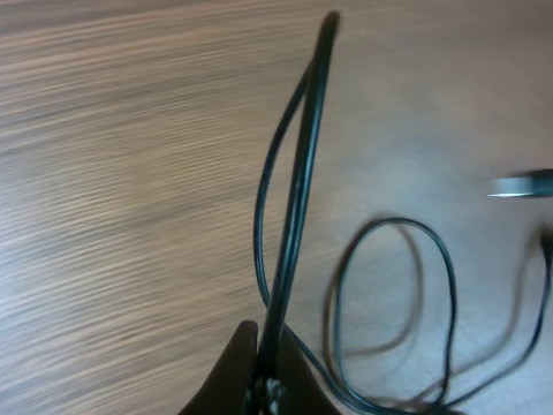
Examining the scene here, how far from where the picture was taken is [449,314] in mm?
230

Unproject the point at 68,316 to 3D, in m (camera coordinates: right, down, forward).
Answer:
(-0.097, 0.051, 0.171)

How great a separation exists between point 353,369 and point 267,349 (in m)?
0.155

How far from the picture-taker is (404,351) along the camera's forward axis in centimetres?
22.0

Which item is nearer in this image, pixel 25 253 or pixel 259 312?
pixel 25 253

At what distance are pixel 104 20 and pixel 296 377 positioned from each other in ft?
0.614

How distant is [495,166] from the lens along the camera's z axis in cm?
24.2

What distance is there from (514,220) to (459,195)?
0.152ft

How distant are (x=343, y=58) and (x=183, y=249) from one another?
13.9 cm

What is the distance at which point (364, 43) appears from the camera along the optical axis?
218 millimetres

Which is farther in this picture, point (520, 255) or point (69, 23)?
point (520, 255)

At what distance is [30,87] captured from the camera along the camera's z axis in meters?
0.168

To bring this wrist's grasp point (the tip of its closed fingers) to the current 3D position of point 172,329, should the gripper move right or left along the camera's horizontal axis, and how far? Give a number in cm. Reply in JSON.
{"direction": "left", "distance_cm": 4.8}

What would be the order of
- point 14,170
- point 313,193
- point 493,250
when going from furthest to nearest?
point 493,250 → point 313,193 → point 14,170

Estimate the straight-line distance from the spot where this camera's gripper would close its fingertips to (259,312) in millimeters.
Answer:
104

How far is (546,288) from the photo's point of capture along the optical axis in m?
0.252

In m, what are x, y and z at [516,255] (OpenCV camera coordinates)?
(0.156, 0.031, 0.245)

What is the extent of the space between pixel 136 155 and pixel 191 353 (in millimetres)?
102

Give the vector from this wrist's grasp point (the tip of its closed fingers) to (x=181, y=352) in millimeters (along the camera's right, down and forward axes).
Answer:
(-44, 38, 89)

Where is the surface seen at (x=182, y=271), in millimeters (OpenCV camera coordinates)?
(-47, 32, 186)

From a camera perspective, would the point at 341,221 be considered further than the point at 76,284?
Yes

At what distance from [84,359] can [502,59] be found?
0.301 metres

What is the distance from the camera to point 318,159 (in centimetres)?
20.8

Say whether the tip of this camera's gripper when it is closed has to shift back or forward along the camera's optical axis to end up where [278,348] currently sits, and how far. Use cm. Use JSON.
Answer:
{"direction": "back", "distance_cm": 1.9}

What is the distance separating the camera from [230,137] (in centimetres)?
19.4

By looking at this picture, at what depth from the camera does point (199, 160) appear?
0.189m

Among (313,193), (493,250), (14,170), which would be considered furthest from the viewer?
(493,250)
